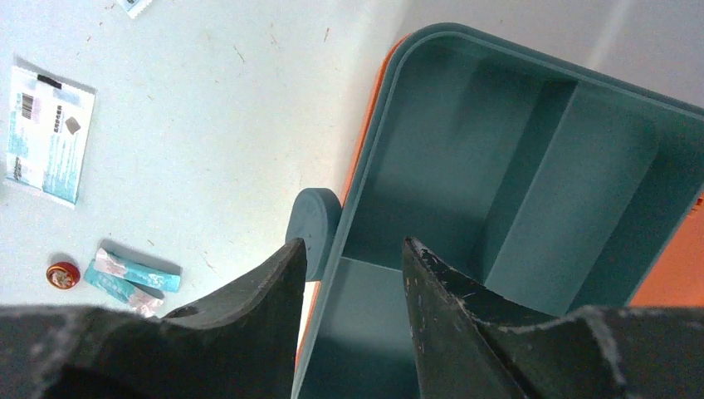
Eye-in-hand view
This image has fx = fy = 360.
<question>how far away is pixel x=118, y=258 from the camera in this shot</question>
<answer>32.3 cm</answer>
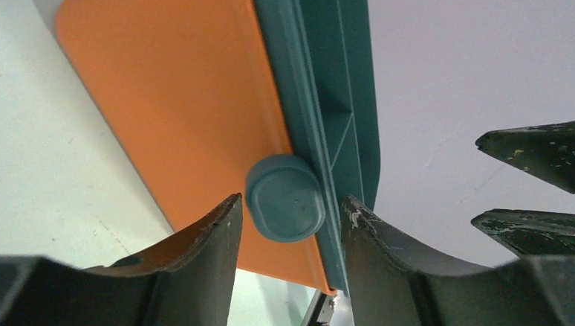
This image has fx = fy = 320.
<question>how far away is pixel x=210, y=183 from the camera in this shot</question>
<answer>18.4 cm</answer>
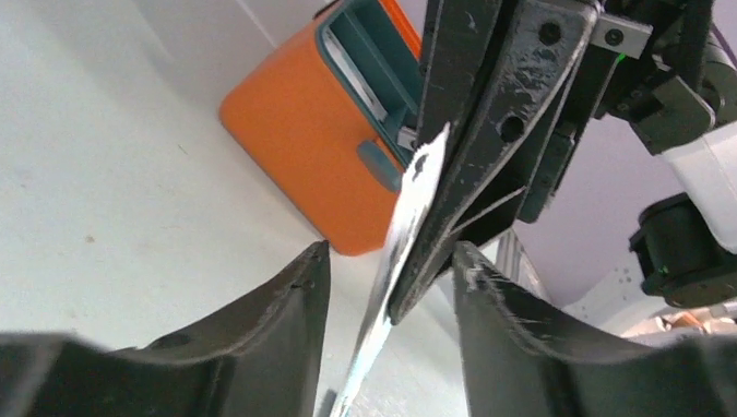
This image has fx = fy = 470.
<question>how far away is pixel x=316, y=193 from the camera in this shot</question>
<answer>44.0 cm</answer>
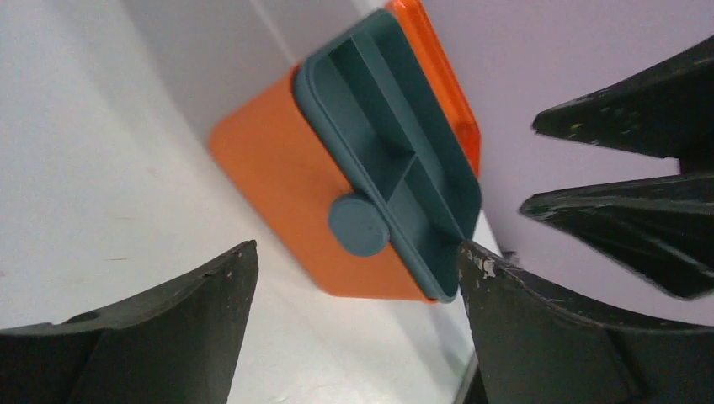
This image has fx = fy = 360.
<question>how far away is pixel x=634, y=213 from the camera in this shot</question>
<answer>15.1 cm</answer>
